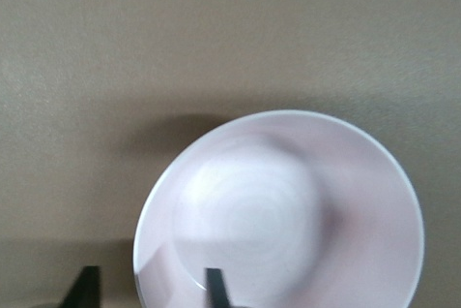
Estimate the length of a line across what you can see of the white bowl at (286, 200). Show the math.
Actual span ~ 12.1 cm
Opposite edges: (135, 246), (421, 226)
Apparent span = sqrt((421 - 135)**2 + (246 - 226)**2) = 287 px
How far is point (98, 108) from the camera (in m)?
0.185
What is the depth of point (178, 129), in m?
0.189
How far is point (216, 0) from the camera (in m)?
0.182
